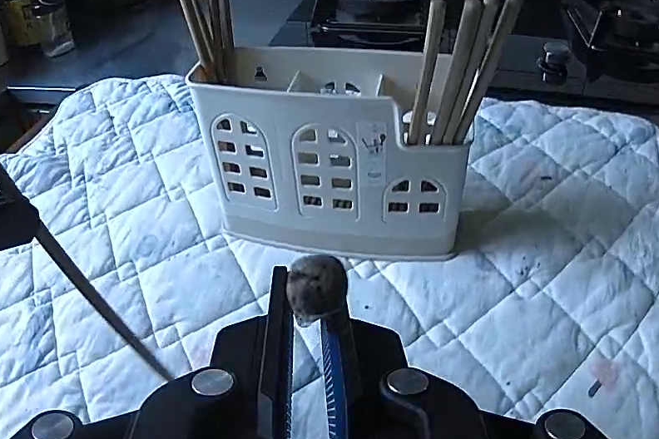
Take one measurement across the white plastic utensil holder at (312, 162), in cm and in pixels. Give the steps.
Physical span ≈ 18.6 cm
Edges: (206, 147), (467, 158)
Span in the image = √((467 − 206)² + (158 − 147)²) = 261 px
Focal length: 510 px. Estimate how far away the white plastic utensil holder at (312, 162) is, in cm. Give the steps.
Depth = focal length × physical span ÷ span in the image = 510 × 18.6 ÷ 261 = 36.3 cm
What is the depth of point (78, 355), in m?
0.33
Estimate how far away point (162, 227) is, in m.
0.44
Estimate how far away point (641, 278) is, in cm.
33.6
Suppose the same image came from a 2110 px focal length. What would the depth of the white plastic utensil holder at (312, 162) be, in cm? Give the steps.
Depth = focal length × physical span ÷ span in the image = 2110 × 18.6 ÷ 261 = 150.4 cm
